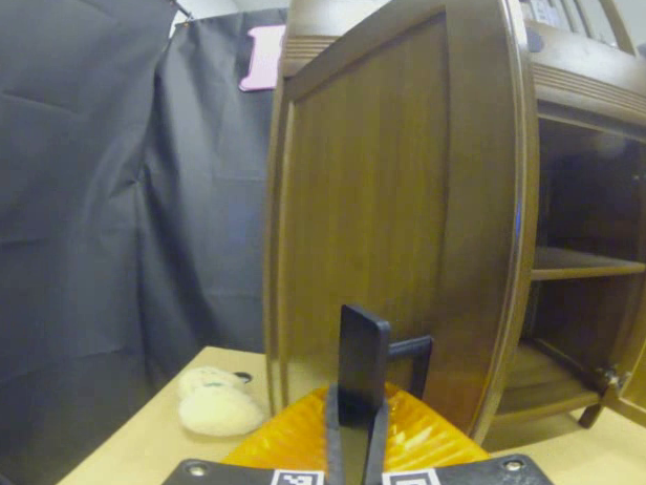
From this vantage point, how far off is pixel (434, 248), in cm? approximately 17.5 cm
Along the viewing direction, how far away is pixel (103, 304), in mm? approximately 941 mm
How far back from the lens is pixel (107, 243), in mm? approximately 987 mm
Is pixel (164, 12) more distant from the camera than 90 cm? yes
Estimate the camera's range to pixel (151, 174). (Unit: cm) approximately 112.6 cm
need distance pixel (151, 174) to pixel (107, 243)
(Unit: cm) approximately 33.7 cm
